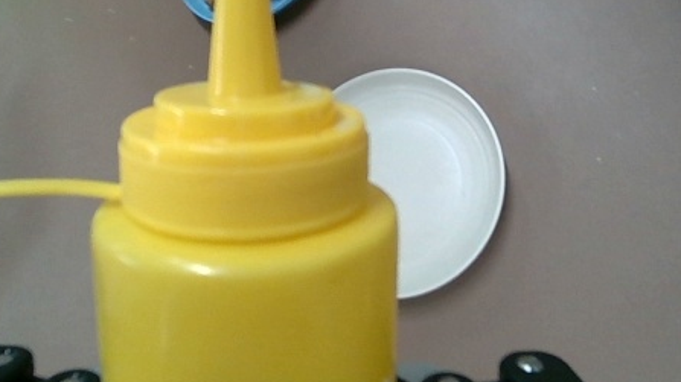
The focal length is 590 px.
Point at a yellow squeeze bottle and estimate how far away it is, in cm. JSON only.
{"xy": [246, 248], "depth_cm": 7.8}
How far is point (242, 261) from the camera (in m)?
0.076
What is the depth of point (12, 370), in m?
0.099
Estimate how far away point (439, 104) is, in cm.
51.6
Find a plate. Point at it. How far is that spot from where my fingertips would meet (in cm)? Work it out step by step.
Where the fingertips would meet: pixel (283, 329), depth ~ 16.4 cm
Plate: pixel (434, 149), depth ~ 51.7 cm
Ahead = object depth - fingertip depth = 51.7 - 16.4 = 35.3 cm
Right of the fingertips ~ 11.0 cm
Down from the fingertips ~ -2.9 cm
Total distance = sqrt(ahead**2 + right**2 + down**2) = sqrt(35.3**2 + 11.0**2 + (-2.9)**2) = 37.1 cm
